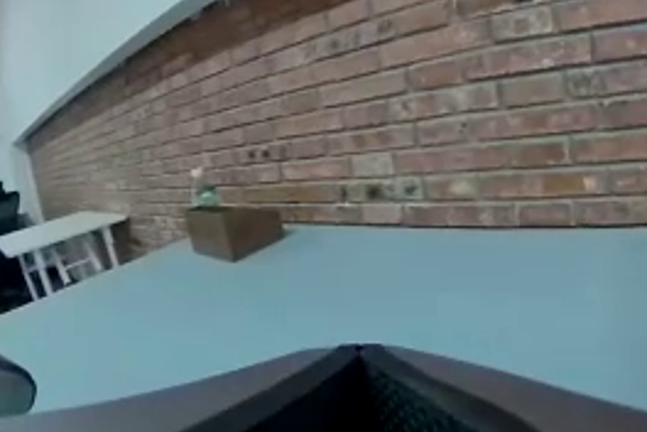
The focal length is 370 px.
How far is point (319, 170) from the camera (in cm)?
92.9
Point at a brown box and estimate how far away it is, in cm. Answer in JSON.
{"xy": [226, 234], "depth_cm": 77.1}
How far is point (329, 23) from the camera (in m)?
0.823
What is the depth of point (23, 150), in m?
3.116
